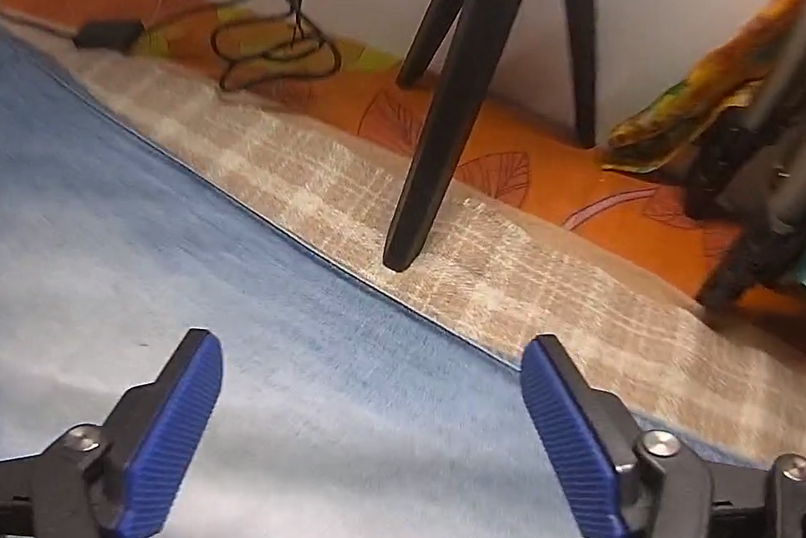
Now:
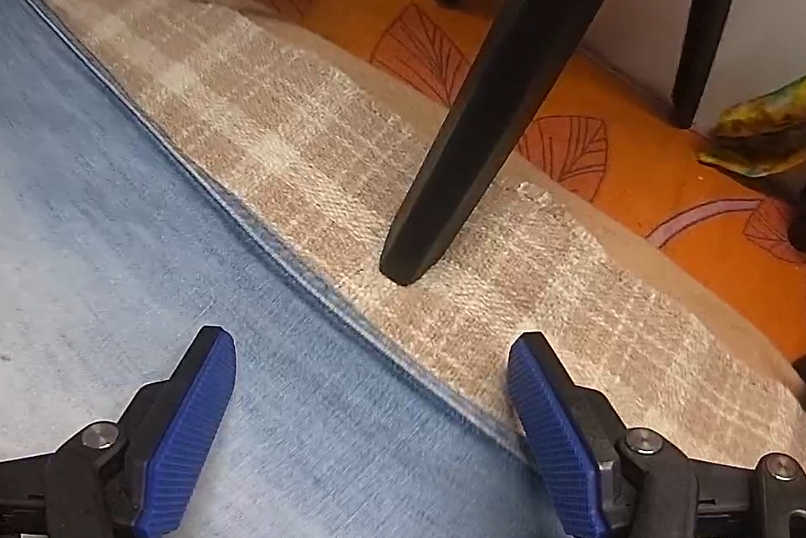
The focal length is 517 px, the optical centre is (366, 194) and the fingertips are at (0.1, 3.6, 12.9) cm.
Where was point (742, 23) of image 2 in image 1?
[614, 66]
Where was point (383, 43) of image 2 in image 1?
[365, 121]
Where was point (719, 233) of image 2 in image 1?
[620, 215]
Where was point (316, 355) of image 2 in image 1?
[354, 309]
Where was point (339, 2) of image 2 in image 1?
[332, 96]
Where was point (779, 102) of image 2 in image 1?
[647, 115]
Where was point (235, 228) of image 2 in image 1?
[293, 244]
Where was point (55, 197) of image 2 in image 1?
[161, 243]
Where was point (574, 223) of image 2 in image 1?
[504, 219]
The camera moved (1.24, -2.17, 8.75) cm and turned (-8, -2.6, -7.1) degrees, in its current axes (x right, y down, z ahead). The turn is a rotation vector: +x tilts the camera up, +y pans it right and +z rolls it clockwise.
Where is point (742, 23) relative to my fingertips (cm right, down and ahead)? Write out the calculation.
Match in image 1: (614, 66)
Lens distortion: too large to triangulate
Depth ≈ 16.1 cm
Right of the camera ≈ 15.3 cm
Down from the camera ≈ -7.0 cm
From the fingertips = (right, down, depth) - fingertips = (15.3, -7.0, 16.1) - (0.1, 3.6, 12.9) = (15.2, -10.6, 3.2) cm
Would closing now pinch that exact spot? no
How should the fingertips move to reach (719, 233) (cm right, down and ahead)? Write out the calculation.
Match in image 1: (620, 215)
Lens distortion: too large to triangulate
Depth ≈ 16.0 cm
Right of the camera ≈ 13.2 cm
Down from the camera ≈ 1.5 cm
From the fingertips = (right, down, depth) - fingertips = (13.2, 1.5, 16.0) - (0.1, 3.6, 12.9) = (13.1, -2.1, 3.1) cm
Would closing now pinch that exact spot? no
